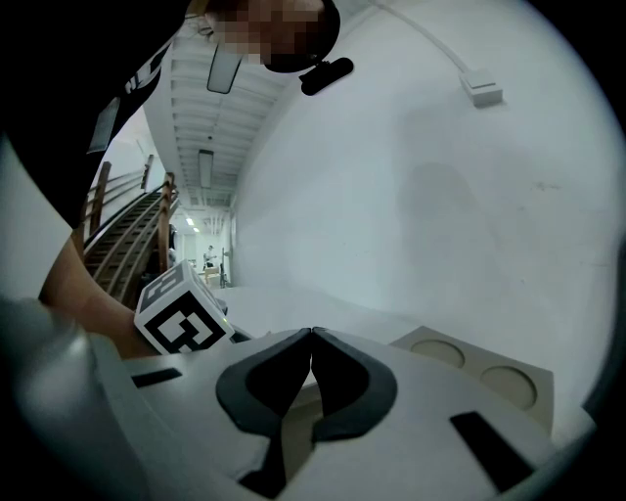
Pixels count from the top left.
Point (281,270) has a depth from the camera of 0.965 m.
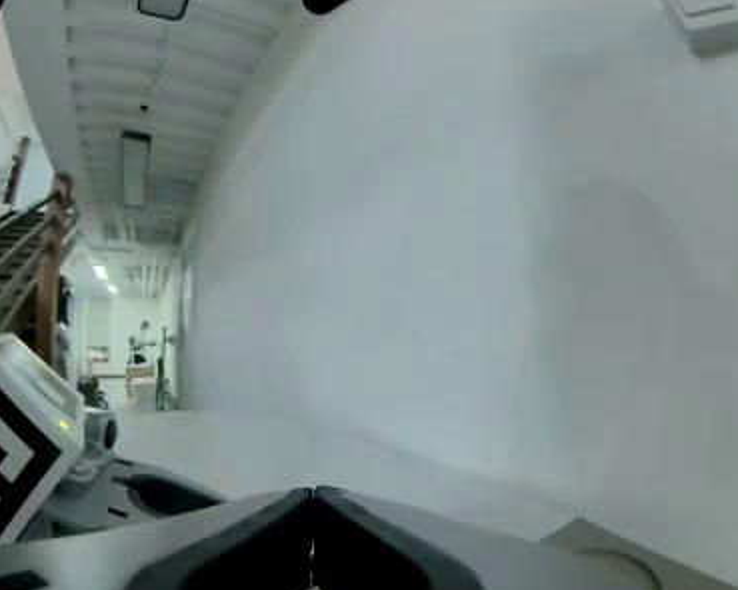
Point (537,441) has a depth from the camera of 0.342 m.
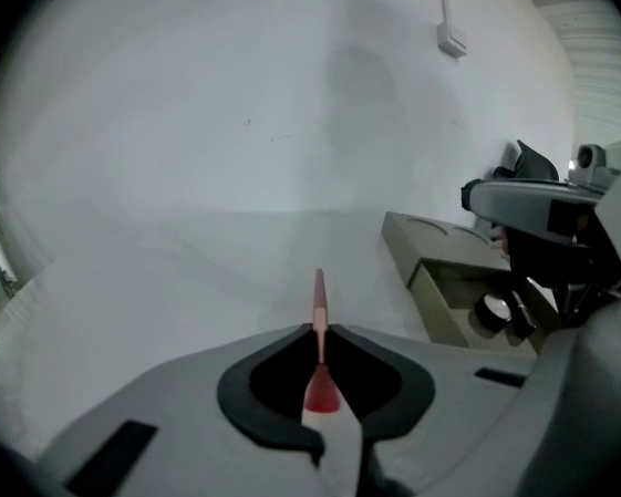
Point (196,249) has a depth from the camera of 0.267 m.
